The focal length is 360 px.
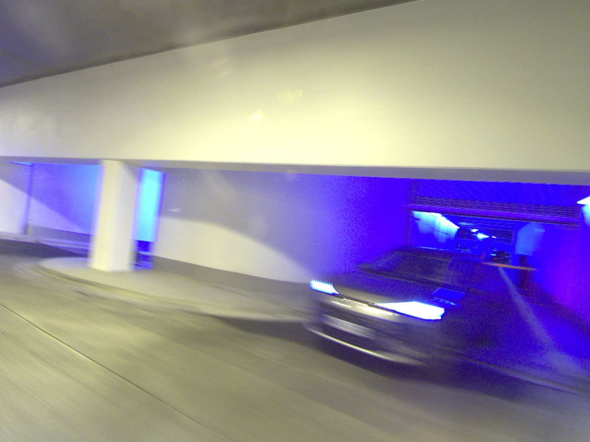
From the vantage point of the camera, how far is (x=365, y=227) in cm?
863

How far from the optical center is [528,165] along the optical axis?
12.5ft

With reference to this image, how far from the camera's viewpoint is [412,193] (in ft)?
37.9

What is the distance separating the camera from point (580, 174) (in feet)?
11.9

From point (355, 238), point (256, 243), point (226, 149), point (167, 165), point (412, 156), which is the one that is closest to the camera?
point (412, 156)

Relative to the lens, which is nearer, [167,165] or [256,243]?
[167,165]

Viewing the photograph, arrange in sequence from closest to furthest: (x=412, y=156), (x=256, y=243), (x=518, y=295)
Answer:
(x=412, y=156)
(x=256, y=243)
(x=518, y=295)

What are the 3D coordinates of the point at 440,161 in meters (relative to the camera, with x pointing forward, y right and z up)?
(4.29, 1.71, 0.67)

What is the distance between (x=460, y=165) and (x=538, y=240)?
1422cm

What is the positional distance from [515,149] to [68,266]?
338 inches

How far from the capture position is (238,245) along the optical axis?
794 centimetres

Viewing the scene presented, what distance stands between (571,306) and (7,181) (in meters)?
17.7

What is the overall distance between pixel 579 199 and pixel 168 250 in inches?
415

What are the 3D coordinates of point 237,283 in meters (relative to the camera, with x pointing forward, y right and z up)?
(7.88, -1.24, -1.32)

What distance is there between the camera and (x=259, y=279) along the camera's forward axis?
7.80m

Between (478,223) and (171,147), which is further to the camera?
(478,223)

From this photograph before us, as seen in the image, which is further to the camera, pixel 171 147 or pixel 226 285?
pixel 226 285

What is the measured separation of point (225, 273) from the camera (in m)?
7.97

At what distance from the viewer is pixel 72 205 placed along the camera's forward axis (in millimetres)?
13339

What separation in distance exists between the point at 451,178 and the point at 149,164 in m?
5.79

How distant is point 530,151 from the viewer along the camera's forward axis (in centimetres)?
384

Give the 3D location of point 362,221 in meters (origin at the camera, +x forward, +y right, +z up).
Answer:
(8.58, 1.58, 0.00)

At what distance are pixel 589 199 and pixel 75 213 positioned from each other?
15707mm
